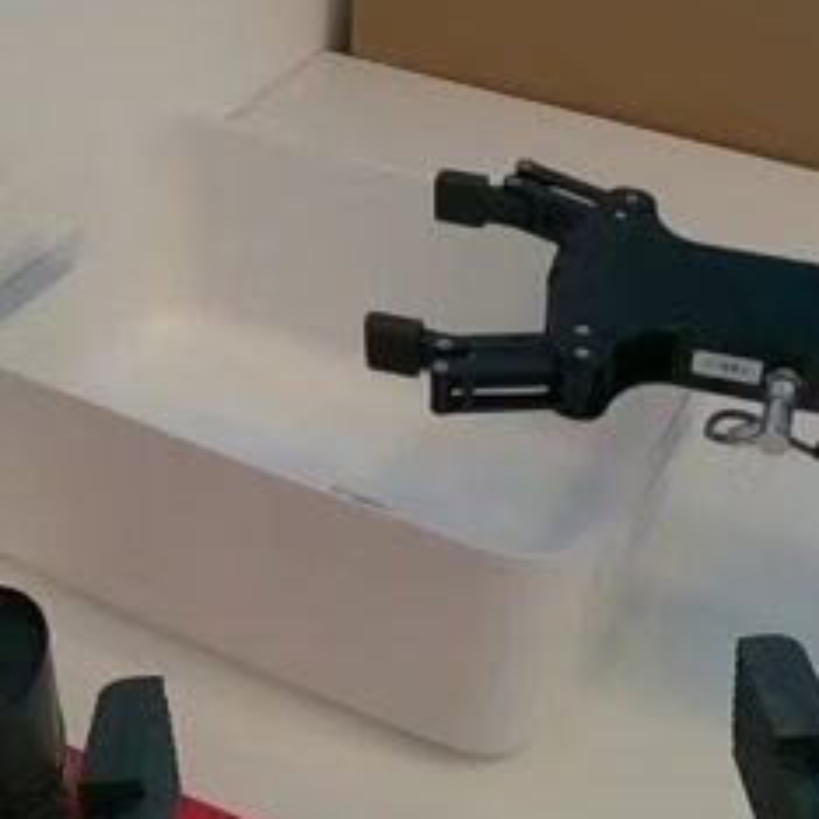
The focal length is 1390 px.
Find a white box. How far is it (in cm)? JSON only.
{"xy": [124, 341], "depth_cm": 66.9}
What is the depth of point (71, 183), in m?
0.620
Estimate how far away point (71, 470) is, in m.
0.499
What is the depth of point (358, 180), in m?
0.614
